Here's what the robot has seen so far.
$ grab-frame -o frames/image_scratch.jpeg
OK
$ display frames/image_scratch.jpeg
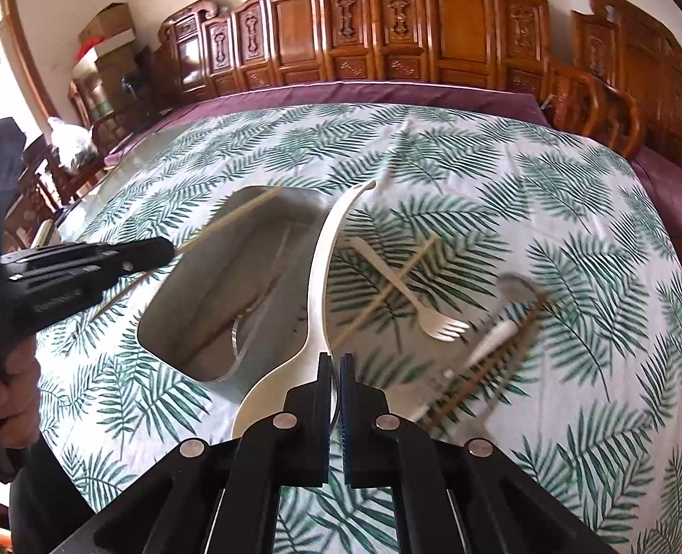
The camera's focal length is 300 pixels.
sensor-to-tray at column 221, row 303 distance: 29 centimeters
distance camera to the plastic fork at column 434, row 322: 24 centimeters
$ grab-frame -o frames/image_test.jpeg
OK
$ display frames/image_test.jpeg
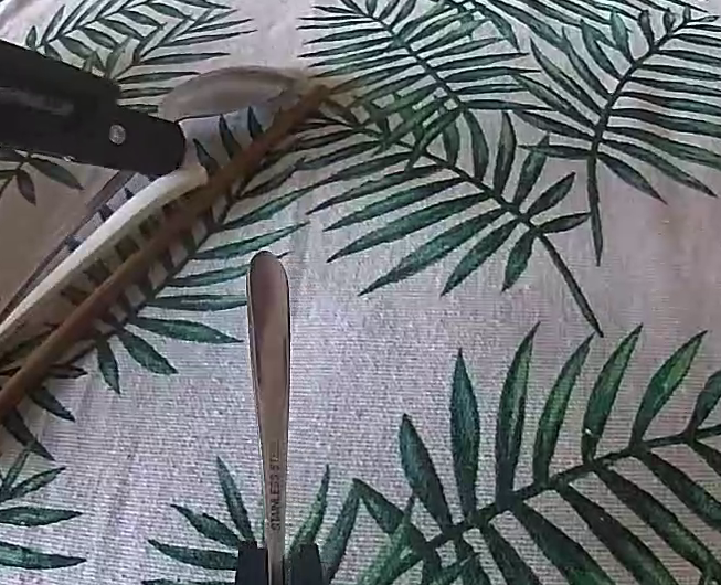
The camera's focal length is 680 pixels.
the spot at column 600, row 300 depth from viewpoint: 17 centimeters
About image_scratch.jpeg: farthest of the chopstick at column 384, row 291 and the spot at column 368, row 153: The spot at column 368, row 153
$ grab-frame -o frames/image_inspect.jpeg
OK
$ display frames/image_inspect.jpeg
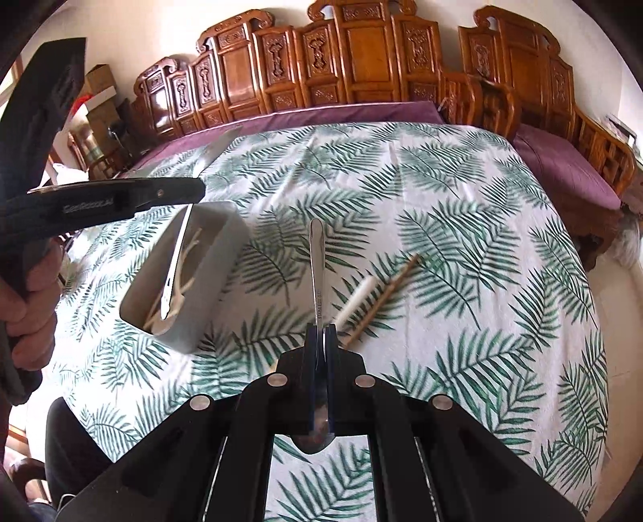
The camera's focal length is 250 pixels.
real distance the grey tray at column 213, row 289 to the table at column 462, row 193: 39 centimeters
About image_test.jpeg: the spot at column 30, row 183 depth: 23 centimeters
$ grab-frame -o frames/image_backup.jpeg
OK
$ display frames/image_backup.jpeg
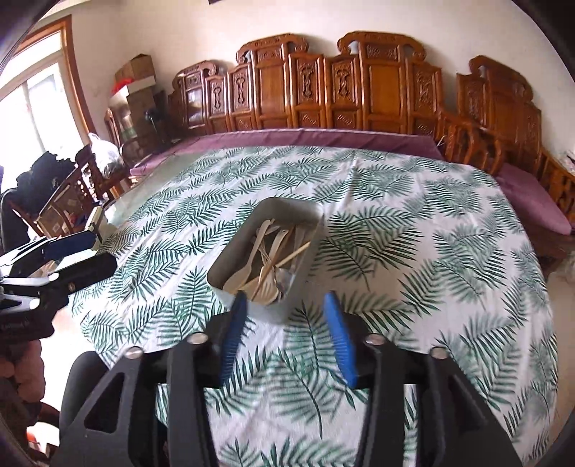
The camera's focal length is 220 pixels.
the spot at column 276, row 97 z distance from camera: 121 centimeters
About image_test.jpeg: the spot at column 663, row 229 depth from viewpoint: 18 centimeters
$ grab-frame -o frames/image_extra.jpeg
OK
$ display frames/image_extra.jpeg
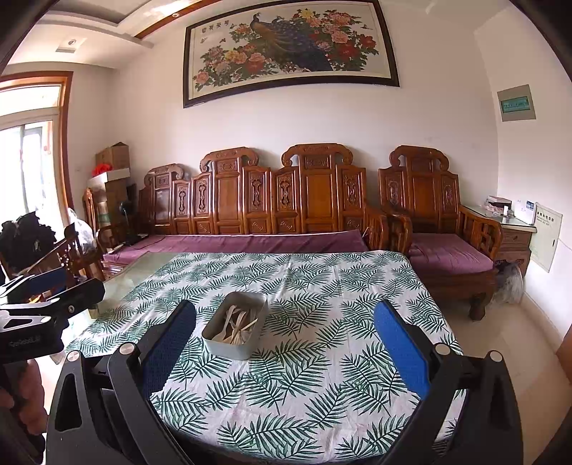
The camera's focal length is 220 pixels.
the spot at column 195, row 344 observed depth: 49 centimeters
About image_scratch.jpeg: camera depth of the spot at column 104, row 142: 117 centimeters
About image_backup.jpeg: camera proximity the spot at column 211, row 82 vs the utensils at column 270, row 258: The utensils at column 270, row 258
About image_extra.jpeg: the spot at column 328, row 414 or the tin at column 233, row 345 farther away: The tin at column 233, row 345
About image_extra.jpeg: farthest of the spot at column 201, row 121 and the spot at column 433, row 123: The spot at column 201, row 121
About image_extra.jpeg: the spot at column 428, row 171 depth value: 134 centimeters
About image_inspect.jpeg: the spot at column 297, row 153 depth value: 48 centimeters
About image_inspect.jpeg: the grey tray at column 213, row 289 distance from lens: 28 centimeters
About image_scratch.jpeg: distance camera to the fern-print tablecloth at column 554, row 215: 30 centimeters
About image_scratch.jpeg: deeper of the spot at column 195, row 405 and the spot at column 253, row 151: The spot at column 253, row 151
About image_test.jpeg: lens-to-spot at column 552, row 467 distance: 14 centimeters
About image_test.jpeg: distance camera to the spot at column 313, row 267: 19 centimeters
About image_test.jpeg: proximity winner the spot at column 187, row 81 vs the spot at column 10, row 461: The spot at column 10, row 461
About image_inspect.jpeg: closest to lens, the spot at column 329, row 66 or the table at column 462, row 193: The table at column 462, row 193
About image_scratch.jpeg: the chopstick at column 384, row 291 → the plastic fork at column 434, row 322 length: 5 centimeters
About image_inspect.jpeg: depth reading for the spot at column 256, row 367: 23 centimeters
